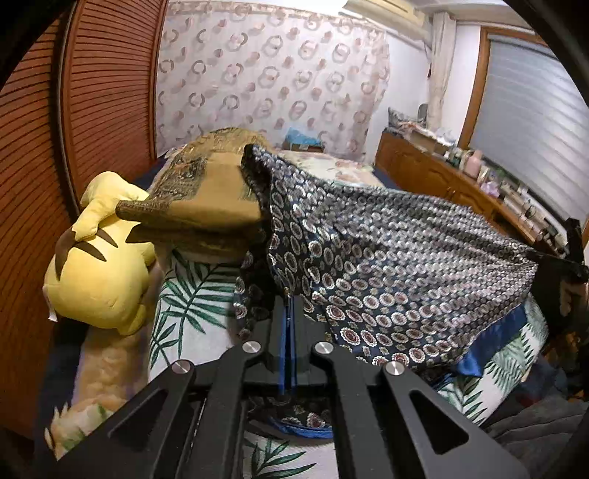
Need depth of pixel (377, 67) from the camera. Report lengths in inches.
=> 62.8 inches
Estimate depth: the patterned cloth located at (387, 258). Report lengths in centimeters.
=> 26.2 centimeters
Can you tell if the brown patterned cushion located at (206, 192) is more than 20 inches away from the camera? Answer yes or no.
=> No
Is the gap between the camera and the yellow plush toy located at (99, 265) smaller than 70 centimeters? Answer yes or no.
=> Yes
